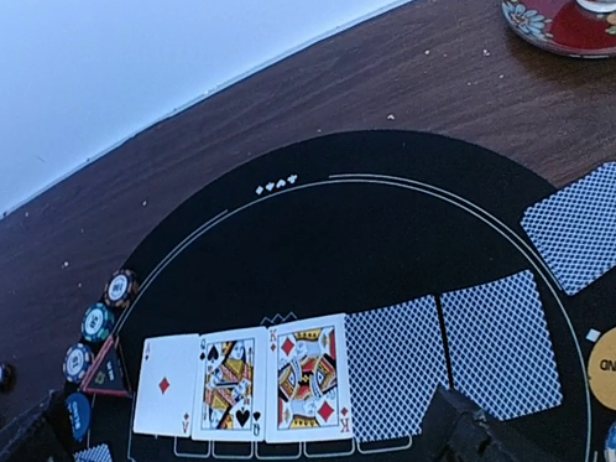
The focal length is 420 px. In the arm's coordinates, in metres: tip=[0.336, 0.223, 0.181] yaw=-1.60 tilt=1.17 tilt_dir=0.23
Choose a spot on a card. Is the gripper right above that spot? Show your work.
Card: at (307, 393)
Spot straight below the gripper: (404, 446)
Gap right in the image ~ -0.058 m
Gap up in the image ~ 0.044 m
Image right, in the arm's axes = (cos(yaw), sin(yaw)) = (cos(-1.60), sin(-1.60)) = (-0.029, -1.000)
Image up, in the arm's axes = (-sin(yaw), cos(yaw)) = (1.000, -0.029)
Move = gap right * image right + gap up * image up = -0.058 * (-0.029, -1.000) + 0.044 * (1.000, -0.029) = (0.046, 0.057) m
Goal = tip + move = (0.336, 0.223) + (0.046, 0.057) = (0.382, 0.280) m
Distance to move = sqrt(0.046**2 + 0.057**2) = 0.073 m
Lined up (within 0.02 m)? 0.073 >= 0.02, so no
